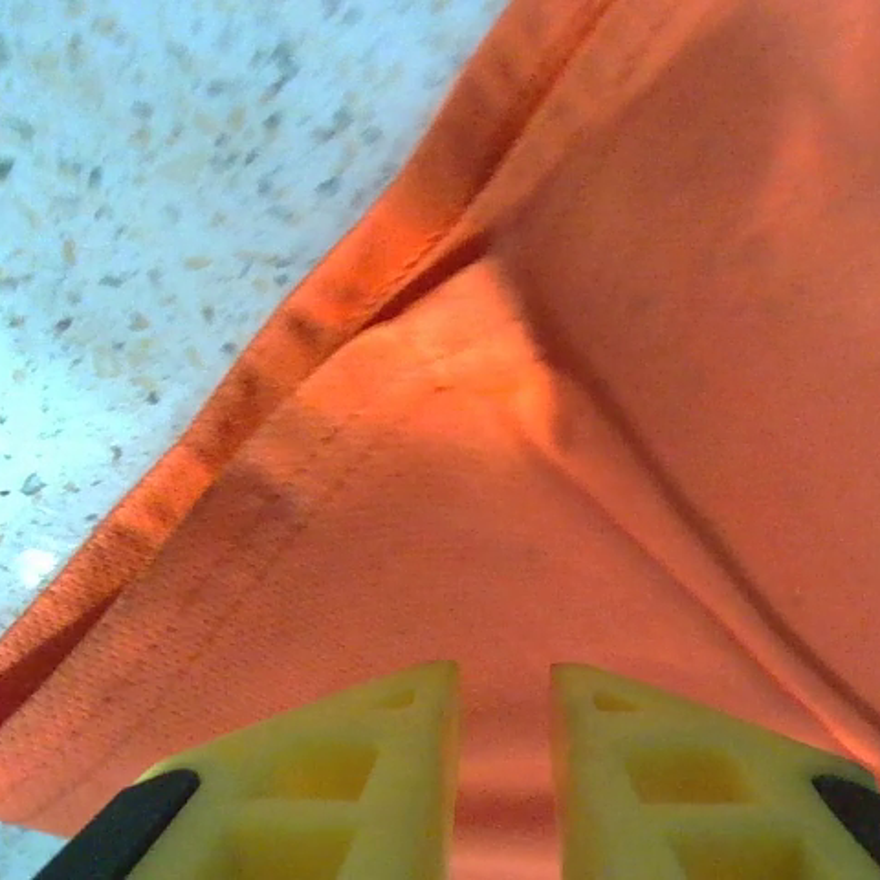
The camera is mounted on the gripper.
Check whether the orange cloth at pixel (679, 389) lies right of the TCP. Yes.
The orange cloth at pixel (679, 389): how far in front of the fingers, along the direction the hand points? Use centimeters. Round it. 7 centimeters.
